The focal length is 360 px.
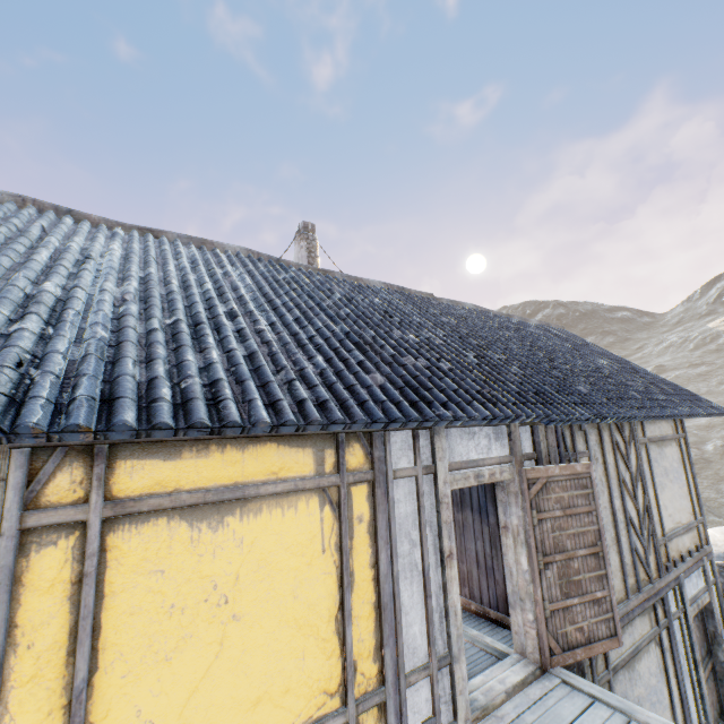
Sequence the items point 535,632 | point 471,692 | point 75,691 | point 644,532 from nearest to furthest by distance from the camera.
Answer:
1. point 75,691
2. point 471,692
3. point 535,632
4. point 644,532

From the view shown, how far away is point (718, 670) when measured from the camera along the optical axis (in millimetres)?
7043

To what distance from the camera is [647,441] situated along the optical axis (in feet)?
22.9

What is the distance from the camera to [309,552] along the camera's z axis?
296cm

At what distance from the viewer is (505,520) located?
4.62 m

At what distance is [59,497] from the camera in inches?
86.0

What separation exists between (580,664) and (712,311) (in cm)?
10517

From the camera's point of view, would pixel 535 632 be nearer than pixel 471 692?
No

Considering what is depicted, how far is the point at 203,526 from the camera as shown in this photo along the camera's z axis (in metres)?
2.58

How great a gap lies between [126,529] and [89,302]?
1.89 m

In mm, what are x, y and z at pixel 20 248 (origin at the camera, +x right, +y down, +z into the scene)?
(-3224, -1075, 3422)

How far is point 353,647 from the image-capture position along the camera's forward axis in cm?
302

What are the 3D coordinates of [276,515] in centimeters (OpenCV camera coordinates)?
(-68, 122, 288)

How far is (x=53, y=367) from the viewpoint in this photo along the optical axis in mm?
2094

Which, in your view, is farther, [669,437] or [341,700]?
[669,437]

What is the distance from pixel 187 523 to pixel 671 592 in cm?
830

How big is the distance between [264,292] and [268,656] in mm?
3724

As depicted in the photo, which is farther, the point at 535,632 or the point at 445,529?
the point at 535,632

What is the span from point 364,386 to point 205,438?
137cm

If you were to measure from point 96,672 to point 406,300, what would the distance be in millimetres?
6477

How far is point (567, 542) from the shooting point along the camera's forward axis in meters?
4.51

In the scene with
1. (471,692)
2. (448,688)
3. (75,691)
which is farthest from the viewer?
(471,692)

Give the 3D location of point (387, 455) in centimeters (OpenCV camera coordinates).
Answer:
(25, 91, 354)
